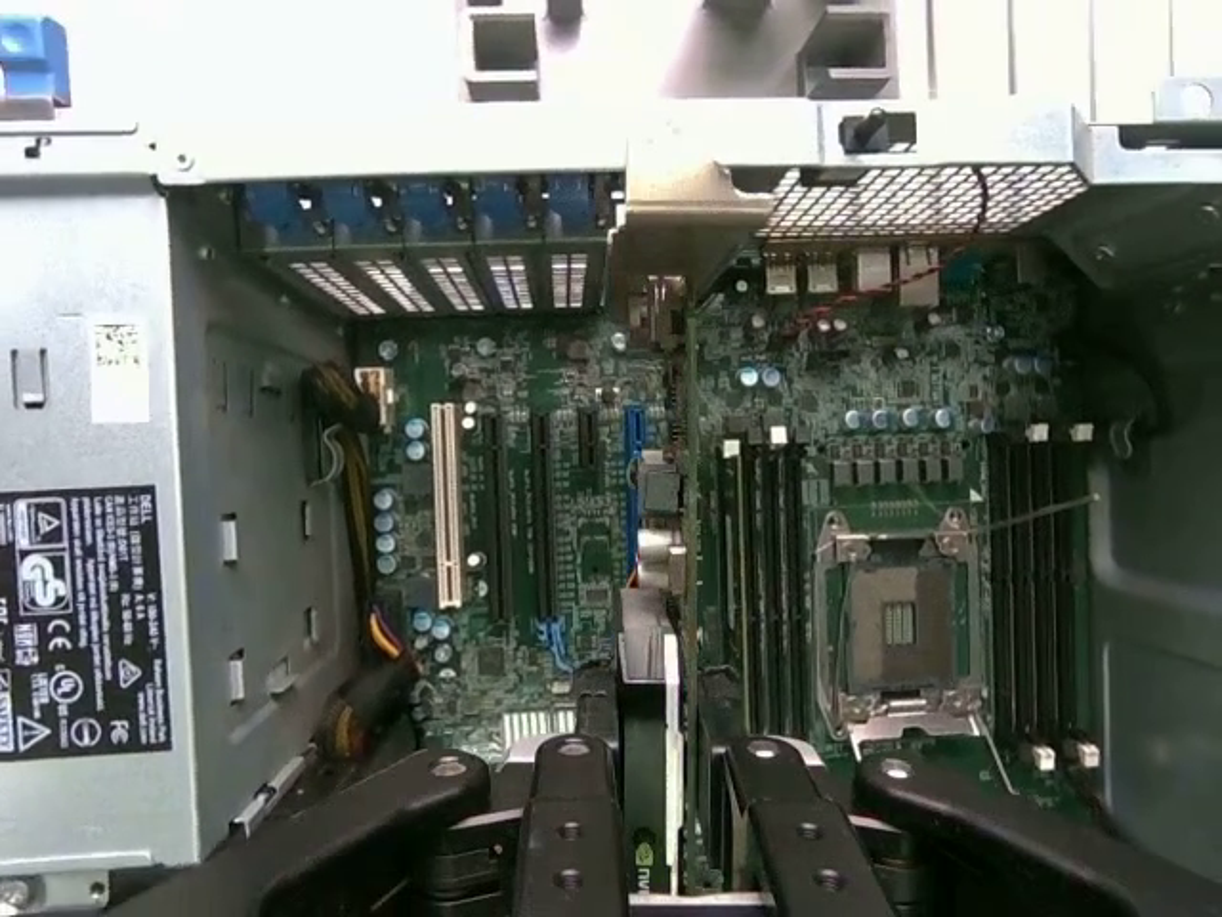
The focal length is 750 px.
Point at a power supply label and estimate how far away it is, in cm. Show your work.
Pixel: (77, 619)
Edge pixels: (72, 489), (86, 756)
Apparent size = sqrt((86 - 72)**2 + (756 - 489)**2) = 267 px
Actual size ~ 6.4 cm
Distance = focal length * actual size / apparent size = 750 * 6.4 / 267 = 18.0 cm
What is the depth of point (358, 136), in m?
0.18
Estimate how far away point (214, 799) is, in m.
0.19
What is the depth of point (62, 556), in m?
0.18
